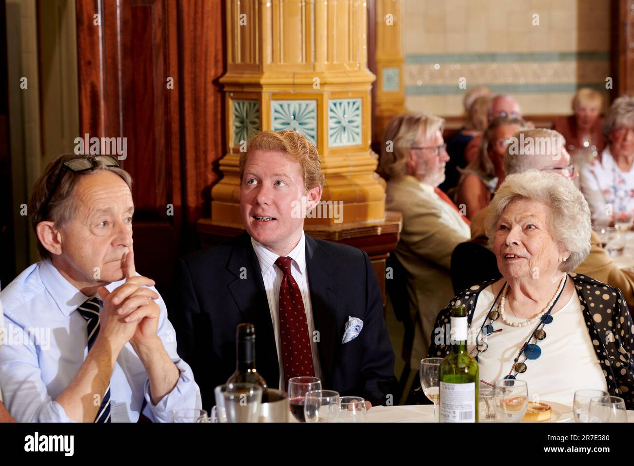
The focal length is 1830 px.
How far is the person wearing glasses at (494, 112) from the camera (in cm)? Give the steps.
Endpoints: (464, 155), (520, 106)
True size ≈ 31.9 cm
Size in pixels = √((520 − 464)² + (155 − 106)²) = 74 px
Depth = focal length × true size ÷ size in pixels = 1830 × 31.9 ÷ 74 = 788.9 cm
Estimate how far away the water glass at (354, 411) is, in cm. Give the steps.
Endpoints: (339, 409), (367, 409)
True size ≈ 4.9 cm
Size in pixels = 367 − 339 = 28 px
Depth = focal length × true size ÷ size in pixels = 1830 × 4.9 ÷ 28 = 320.2 cm
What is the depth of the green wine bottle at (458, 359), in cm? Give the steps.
Endpoints: (458, 305), (458, 422)
True size ≈ 20.1 cm
Size in pixels = 422 − 305 = 117 px
Depth = focal length × true size ÷ size in pixels = 1830 × 20.1 ÷ 117 = 314.4 cm
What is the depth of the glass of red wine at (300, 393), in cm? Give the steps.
Endpoints: (303, 376), (303, 422)
True size ≈ 8.1 cm
Size in pixels = 422 − 376 = 46 px
Depth = focal length × true size ÷ size in pixels = 1830 × 8.1 ÷ 46 = 322.2 cm
